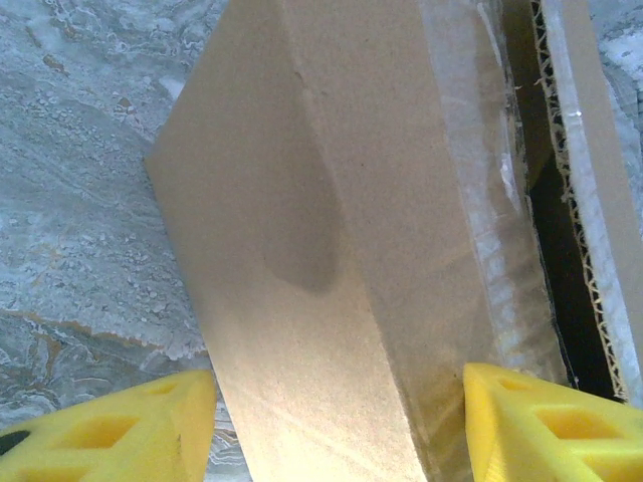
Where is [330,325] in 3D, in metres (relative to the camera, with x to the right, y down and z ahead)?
(0.001, 0.020, 0.095)

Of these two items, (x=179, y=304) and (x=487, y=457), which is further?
(x=179, y=304)

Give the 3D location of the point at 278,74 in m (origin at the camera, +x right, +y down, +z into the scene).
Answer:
(-0.010, -0.034, 0.080)

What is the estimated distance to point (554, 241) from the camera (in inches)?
4.68

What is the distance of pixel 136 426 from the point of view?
0.065 m

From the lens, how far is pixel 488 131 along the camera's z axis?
4.19 inches

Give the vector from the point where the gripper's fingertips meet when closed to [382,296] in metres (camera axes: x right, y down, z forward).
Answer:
(0.010, -0.024, -0.012)

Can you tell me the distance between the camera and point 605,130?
0.422 feet

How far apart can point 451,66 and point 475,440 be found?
0.287 feet

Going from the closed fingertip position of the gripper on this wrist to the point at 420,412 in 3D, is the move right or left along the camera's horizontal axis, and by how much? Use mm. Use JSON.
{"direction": "right", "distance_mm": 19}

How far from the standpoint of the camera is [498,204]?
106 mm

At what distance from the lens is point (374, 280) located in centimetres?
8.1

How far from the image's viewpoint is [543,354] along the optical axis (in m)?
0.114

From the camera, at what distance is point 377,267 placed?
0.081 metres

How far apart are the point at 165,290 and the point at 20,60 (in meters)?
0.129

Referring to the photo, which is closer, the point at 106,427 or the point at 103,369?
the point at 106,427

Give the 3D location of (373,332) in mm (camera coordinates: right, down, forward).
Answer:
(10, 19, 82)

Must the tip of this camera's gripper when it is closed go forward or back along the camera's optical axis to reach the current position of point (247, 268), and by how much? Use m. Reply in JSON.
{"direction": "forward", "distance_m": 0.038}

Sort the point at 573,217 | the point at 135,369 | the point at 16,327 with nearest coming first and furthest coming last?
the point at 573,217 < the point at 16,327 < the point at 135,369

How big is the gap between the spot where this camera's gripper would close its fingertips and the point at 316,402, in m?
0.024

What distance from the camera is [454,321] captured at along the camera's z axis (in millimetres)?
92

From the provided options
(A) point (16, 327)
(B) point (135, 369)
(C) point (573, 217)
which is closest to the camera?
(C) point (573, 217)

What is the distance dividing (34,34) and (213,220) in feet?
0.468

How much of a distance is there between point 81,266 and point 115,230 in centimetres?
2.3

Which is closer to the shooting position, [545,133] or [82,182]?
[545,133]

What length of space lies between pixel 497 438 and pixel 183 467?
2.37 inches

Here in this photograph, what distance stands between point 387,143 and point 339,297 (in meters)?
0.035
